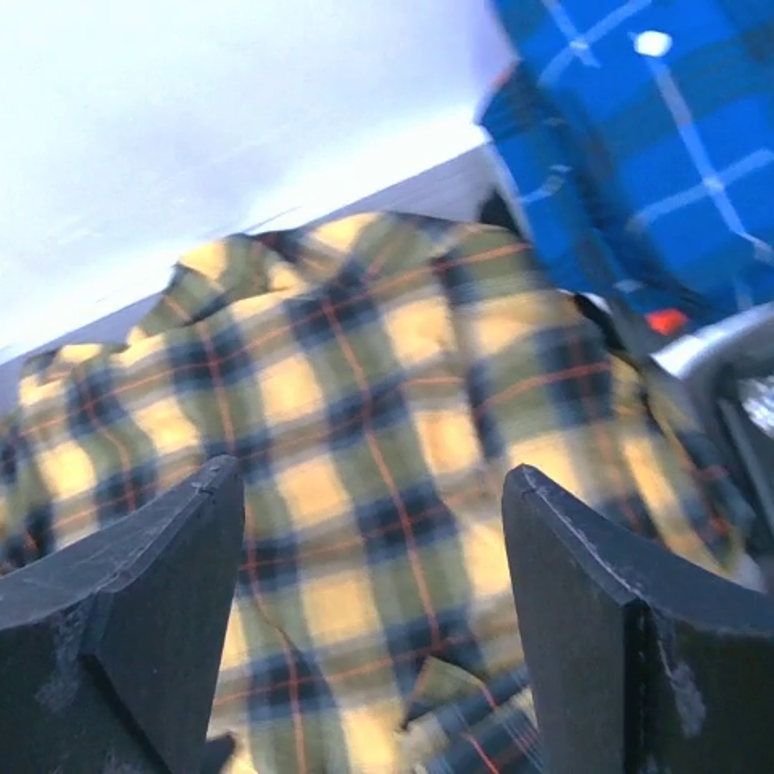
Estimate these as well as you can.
- If the gripper's fingertips can go 210 millimetres, is the white button near (652,41) too far away to reach in a straight line? True or false?
= true
- If the gripper's fingertips can travel only 100 millimetres, is the plaid cloth near (732,165) out of reach? True or false?
= true
